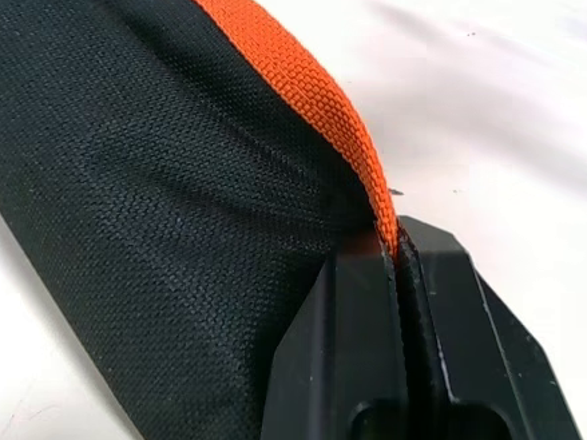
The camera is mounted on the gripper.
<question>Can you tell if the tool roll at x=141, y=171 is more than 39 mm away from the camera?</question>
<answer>Yes.</answer>
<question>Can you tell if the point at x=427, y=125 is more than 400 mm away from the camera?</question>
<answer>No.</answer>
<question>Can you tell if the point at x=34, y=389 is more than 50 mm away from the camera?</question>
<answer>Yes.</answer>
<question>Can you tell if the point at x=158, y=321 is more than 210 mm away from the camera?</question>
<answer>No.</answer>
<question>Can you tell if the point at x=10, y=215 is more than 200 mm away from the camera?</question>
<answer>No.</answer>
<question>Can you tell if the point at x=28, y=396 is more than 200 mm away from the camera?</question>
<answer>No.</answer>
